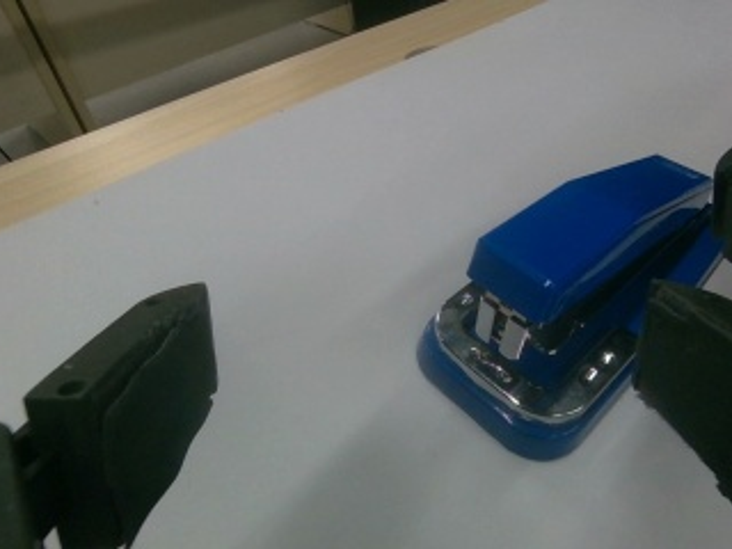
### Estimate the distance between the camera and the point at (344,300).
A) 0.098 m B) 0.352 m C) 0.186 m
C

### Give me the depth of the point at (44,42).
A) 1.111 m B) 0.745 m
A

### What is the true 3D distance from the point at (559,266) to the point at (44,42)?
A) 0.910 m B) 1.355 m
B

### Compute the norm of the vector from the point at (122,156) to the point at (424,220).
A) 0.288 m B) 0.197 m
B

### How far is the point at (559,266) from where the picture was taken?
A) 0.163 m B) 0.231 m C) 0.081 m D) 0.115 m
D

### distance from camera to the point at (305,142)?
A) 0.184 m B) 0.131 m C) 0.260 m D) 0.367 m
C

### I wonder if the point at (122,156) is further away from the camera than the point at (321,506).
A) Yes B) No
A

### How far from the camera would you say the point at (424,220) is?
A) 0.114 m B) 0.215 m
B

